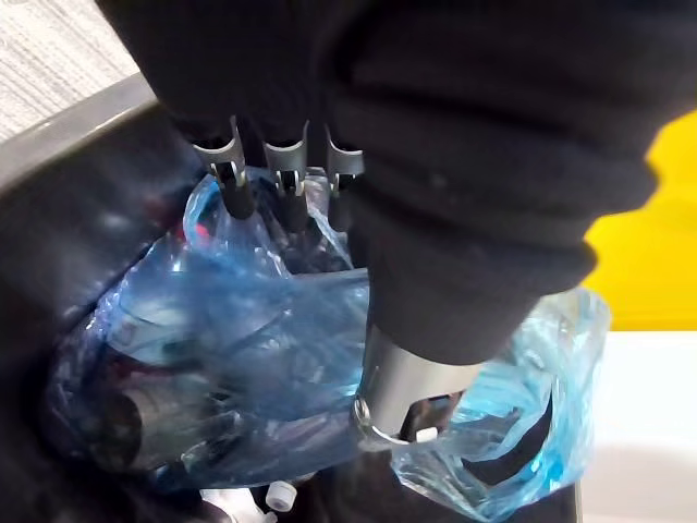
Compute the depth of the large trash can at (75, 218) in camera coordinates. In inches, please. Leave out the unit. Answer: 3.9
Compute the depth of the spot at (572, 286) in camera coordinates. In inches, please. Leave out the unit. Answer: 2.5
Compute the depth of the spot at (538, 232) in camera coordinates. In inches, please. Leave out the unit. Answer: 1.9
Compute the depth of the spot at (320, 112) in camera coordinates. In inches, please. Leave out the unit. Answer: 2.4
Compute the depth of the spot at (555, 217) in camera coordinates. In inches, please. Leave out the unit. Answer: 1.9
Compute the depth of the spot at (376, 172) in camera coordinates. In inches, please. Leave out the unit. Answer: 2.2
